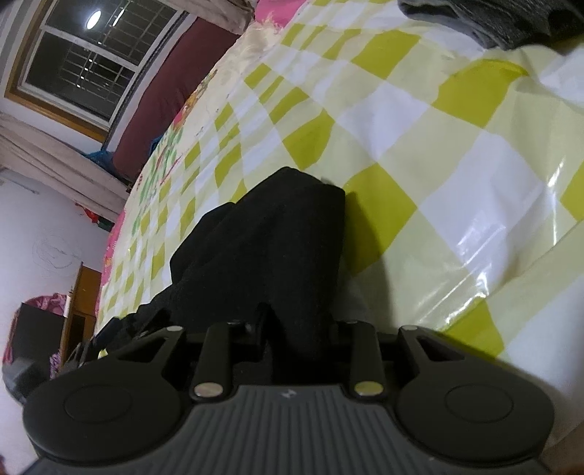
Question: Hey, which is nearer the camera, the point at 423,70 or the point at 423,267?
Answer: the point at 423,267

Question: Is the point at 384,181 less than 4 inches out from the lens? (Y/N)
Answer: N

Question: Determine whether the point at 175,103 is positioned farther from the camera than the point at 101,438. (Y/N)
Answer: Y

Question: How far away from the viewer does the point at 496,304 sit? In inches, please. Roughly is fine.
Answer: 3 inches

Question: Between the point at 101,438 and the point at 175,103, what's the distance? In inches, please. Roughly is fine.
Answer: 85 inches

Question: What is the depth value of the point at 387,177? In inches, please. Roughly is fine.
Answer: 5 inches

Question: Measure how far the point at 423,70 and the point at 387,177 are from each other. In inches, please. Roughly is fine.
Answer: 3 inches

